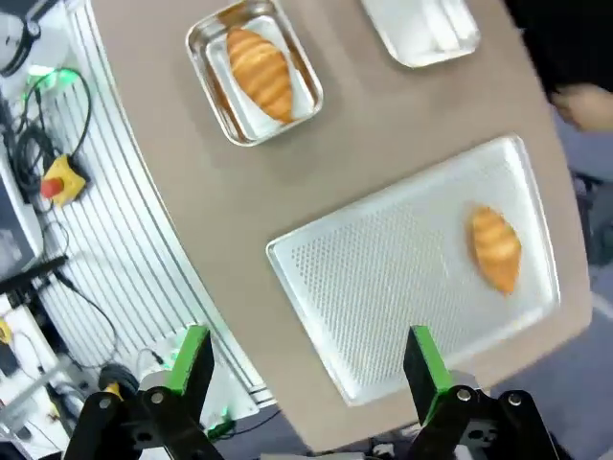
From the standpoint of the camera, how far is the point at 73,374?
72.3cm

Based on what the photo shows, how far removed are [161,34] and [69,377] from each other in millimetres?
833

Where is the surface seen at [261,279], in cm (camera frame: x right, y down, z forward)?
(-6.6, 6.2, 49.7)

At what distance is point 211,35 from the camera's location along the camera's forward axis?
0.408 m

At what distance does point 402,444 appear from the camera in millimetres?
1641

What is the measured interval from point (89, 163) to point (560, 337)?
99.4 centimetres

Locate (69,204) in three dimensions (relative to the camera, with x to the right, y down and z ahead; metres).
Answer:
(-0.526, -0.071, 0.636)

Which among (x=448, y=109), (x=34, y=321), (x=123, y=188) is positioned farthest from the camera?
(x=34, y=321)

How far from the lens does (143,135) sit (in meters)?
0.461

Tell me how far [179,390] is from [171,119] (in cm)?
44.9

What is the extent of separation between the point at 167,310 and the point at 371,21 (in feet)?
2.105

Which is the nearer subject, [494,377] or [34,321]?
[494,377]

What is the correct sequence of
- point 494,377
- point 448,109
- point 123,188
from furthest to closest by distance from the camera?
point 123,188, point 494,377, point 448,109

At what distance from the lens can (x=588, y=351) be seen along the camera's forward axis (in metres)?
1.447

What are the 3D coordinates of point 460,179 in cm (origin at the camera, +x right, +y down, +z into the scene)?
(21.6, -8.0, 45.2)

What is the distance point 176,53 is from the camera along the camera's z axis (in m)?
0.433

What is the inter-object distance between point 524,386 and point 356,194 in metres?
1.754

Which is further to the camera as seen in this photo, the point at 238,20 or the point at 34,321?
the point at 34,321

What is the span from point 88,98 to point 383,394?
804 millimetres

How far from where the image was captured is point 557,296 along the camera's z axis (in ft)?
1.545

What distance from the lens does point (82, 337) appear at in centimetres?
70.2

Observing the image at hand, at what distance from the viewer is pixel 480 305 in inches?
19.25

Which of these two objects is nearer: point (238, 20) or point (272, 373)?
point (238, 20)
